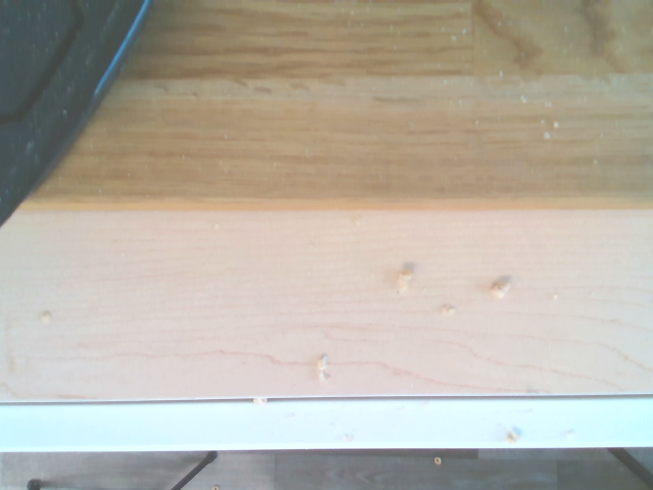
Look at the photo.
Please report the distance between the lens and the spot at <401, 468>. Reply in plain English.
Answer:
It's roughly 28.6 in from the lens.
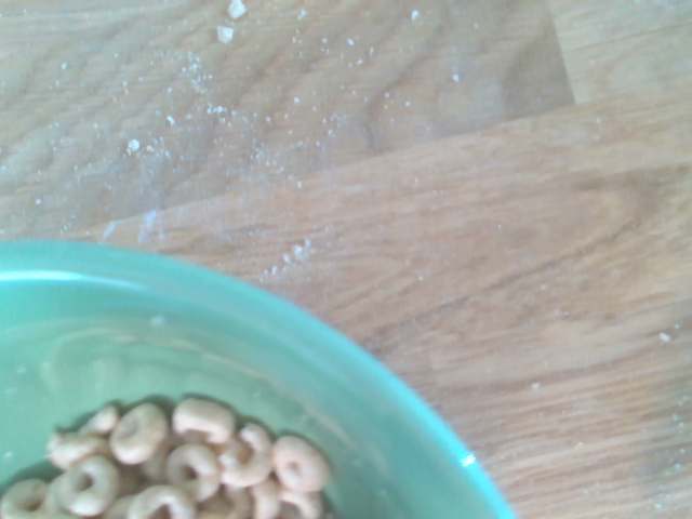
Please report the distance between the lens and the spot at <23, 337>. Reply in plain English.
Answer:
It's roughly 6.3 in from the lens.
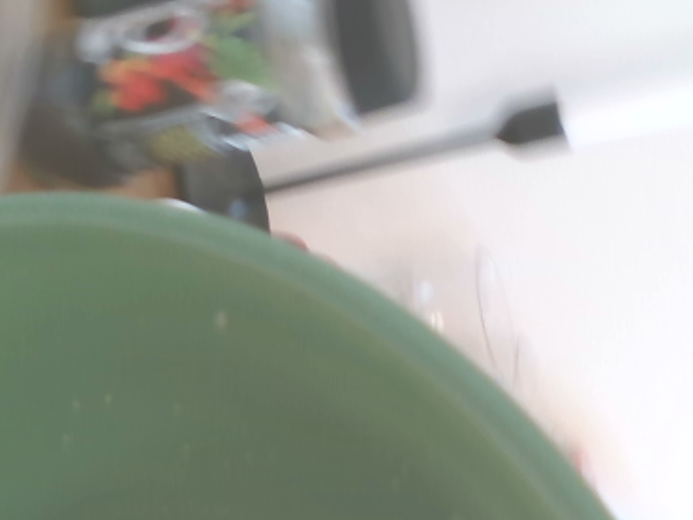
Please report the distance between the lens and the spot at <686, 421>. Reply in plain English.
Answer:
It's roughly 29.7 in from the lens.
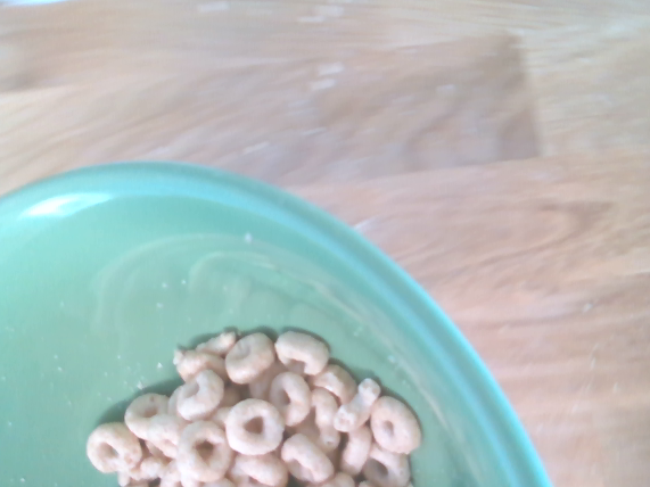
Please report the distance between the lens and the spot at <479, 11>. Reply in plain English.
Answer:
It's roughly 10.8 in from the lens.
